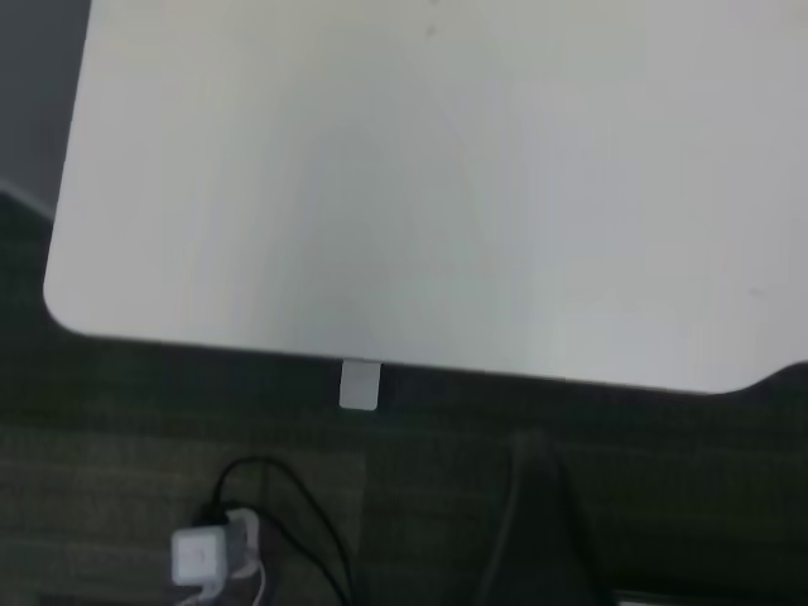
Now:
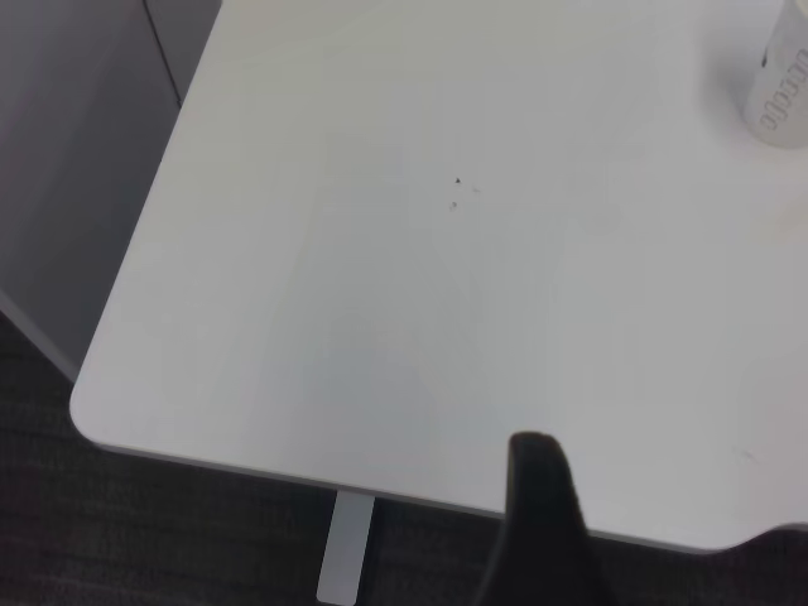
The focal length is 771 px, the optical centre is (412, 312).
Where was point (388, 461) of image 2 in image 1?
[385, 331]
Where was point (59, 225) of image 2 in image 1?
[12, 67]
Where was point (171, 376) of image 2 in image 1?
[147, 258]
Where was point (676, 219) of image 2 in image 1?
[690, 26]
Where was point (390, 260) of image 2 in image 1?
[369, 106]
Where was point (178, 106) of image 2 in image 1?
out of view
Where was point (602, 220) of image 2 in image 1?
[607, 34]
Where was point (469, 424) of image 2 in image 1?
[466, 286]
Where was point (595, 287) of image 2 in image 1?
[599, 118]
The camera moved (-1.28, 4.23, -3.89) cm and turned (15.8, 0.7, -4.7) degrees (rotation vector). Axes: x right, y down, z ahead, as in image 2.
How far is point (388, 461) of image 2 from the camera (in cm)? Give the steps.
Same point in image 1: (385, 331)
Lens distortion: small
Corrected for the turn = (385, 331) rotated by (-15.8, -0.7, 4.7) degrees = (363, 548)
Disparity in y = 548 - 461 = 87 px
Pixels from centre = 548 - 312 = 236 px
Depth = (focal length * move down - pixels from centre * move ahead) / disparity = (771 * 4.23 - 236 * (-3.89)) / 87 = (3261.33 - (-918.04)) / 87 = 4179.37 / 87 = 48.0 cm
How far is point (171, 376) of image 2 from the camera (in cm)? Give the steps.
Same point in image 1: (147, 258)
Lens distortion: small
Corrected for the turn = (147, 258) rotated by (-15.8, -0.7, 4.7) degrees = (129, 450)
Disparity in y = 450 - 376 = 74 px
Pixels from centre = 450 - 312 = 138 px
Depth = (focal length * move down - pixels from centre * move ahead) / disparity = (771 * 4.23 - 138 * (-3.89)) / 74 = (3261.33 - (-536.82)) / 74 = 3798.15 / 74 = 51.3 cm
